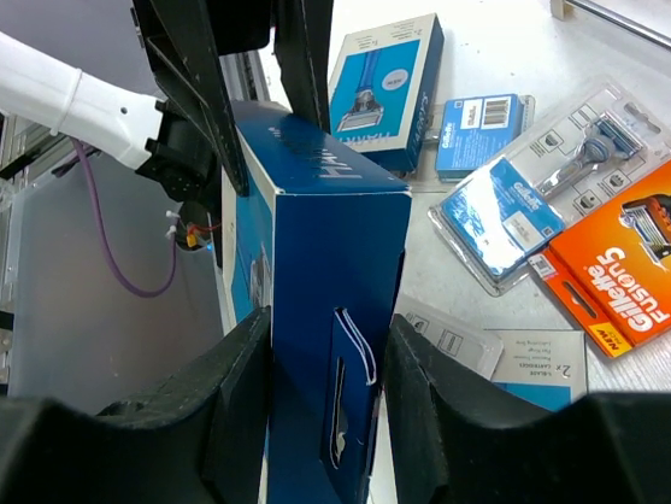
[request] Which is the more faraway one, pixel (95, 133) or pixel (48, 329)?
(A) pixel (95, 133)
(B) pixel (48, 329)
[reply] B
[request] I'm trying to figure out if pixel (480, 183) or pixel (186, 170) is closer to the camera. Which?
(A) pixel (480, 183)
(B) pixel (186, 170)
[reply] A
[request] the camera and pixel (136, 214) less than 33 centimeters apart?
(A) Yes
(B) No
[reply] B
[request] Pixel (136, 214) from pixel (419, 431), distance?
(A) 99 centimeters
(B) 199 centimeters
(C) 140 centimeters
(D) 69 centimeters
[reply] D
